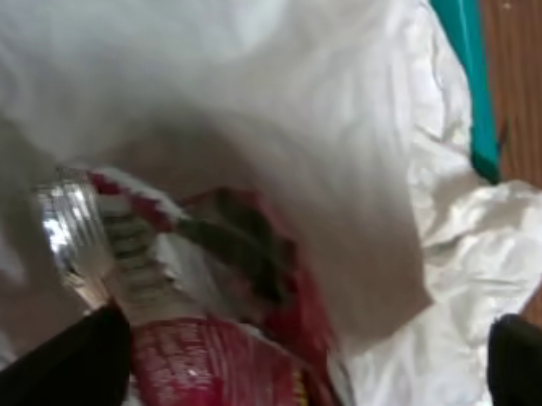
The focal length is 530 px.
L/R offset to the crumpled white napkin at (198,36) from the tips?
19 mm to the left

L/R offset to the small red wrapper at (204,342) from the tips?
19 mm to the left

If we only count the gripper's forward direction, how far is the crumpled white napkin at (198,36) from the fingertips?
22 mm

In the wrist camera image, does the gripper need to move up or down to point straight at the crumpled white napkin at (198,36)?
Up

